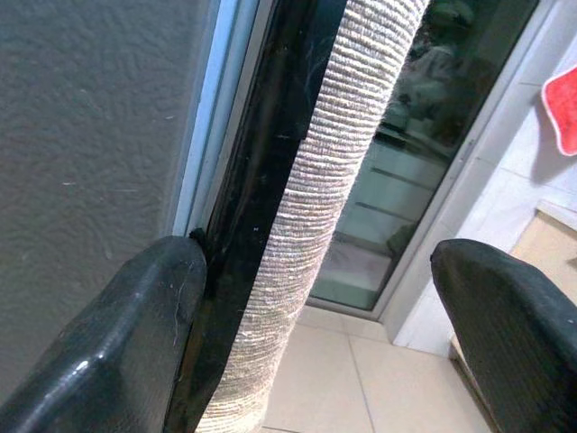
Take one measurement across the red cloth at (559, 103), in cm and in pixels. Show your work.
Physical size ~ 19.6 cm
Opposite edges: (559, 76), (559, 150)
Size in pixels = 150 - 76 = 74 px
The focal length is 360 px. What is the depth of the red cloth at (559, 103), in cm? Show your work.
Distance from the camera = focal length * physical size / size in pixels = 360 * 19.6 / 74 = 95.4 cm
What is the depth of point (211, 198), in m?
0.09
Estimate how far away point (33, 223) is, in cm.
9.3
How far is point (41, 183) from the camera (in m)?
0.09
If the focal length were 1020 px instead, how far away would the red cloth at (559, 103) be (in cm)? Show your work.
Distance from the camera = focal length * physical size / size in pixels = 1020 * 19.6 / 74 = 270.2 cm
